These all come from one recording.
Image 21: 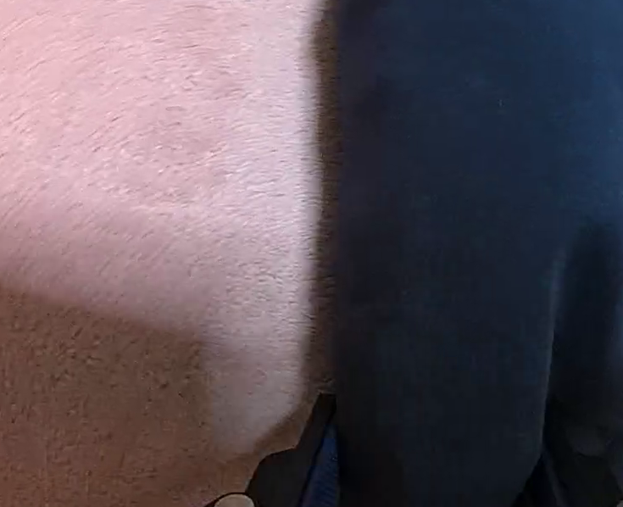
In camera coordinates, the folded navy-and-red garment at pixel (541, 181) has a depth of 9 centimetres.
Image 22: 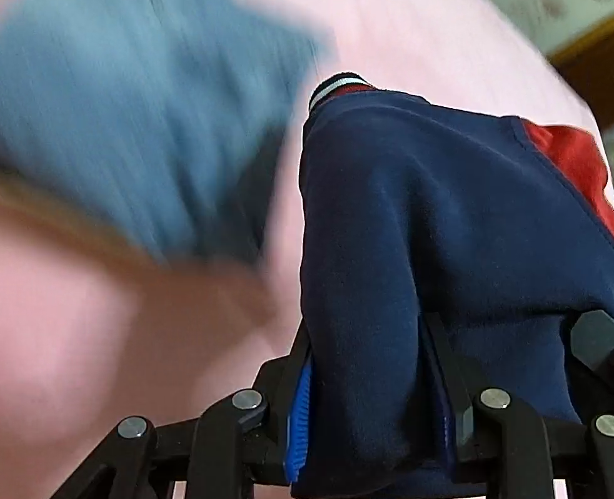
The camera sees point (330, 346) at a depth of 10 centimetres.
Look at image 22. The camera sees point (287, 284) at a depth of 38 centimetres.
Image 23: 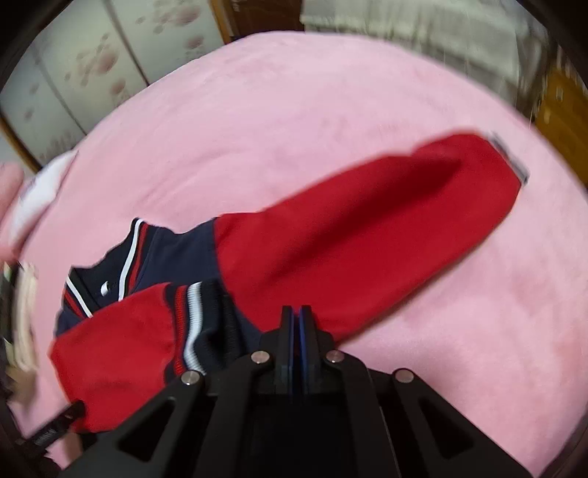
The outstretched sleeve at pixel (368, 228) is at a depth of 13 centimetres.
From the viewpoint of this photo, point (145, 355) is 12 centimetres away.
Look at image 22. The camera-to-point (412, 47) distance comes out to 66 centimetres.
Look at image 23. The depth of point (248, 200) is 18 centimetres.
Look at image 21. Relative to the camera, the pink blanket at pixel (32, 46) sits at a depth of 11 centimetres.
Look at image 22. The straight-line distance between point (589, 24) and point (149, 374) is 230 centimetres.
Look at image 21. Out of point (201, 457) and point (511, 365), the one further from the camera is point (201, 457).
